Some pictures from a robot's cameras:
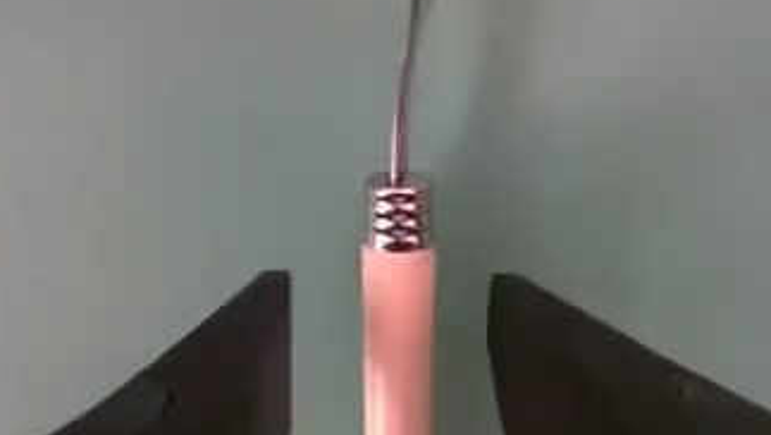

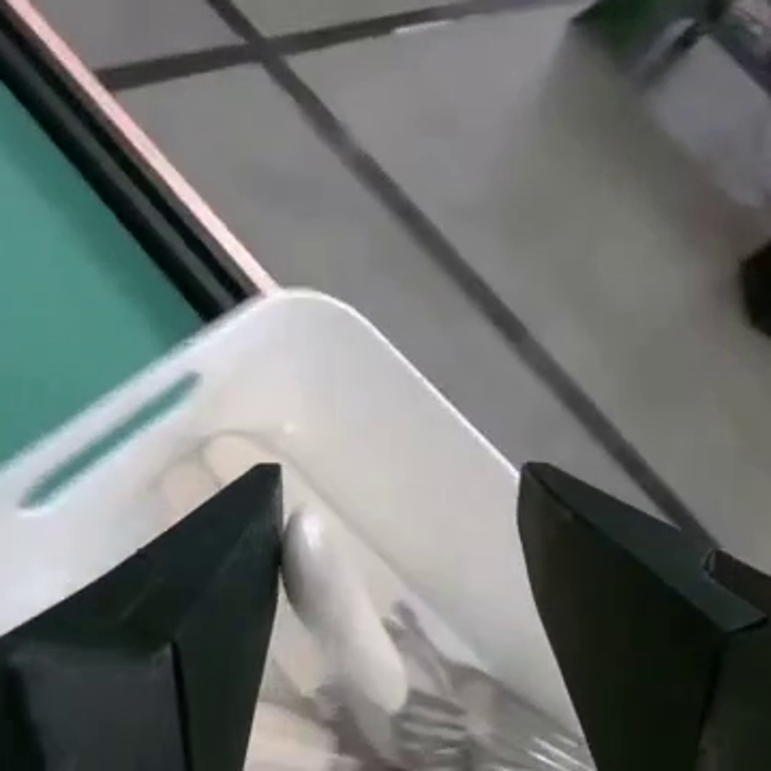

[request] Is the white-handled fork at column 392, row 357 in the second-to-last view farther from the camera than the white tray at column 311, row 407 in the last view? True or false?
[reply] false
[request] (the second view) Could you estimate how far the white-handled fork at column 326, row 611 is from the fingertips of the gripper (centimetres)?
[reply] around 2.3 centimeters
